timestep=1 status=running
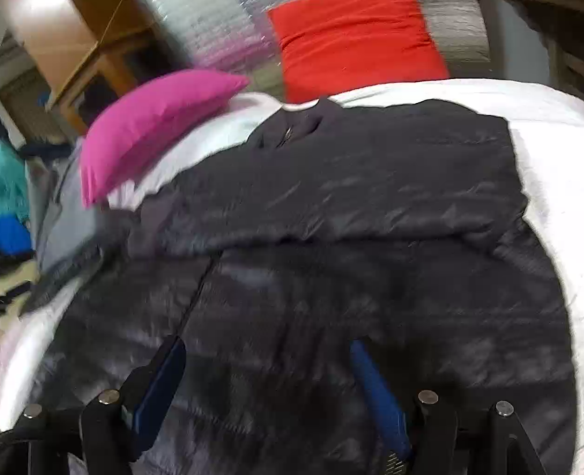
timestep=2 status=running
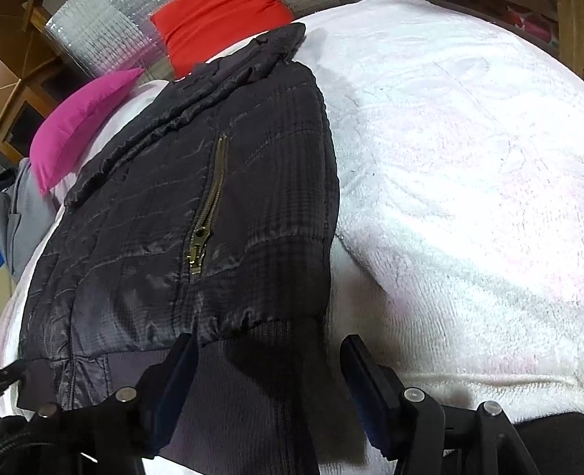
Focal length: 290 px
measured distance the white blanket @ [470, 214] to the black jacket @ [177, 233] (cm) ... 18.0
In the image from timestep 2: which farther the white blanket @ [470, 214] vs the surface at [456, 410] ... white blanket @ [470, 214]
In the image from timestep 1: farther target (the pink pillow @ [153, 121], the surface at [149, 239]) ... pink pillow @ [153, 121]
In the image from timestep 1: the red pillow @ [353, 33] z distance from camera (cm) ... 55.0
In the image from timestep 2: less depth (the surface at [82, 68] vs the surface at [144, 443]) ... surface at [144, 443]
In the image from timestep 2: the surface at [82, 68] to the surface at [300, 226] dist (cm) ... 127.2
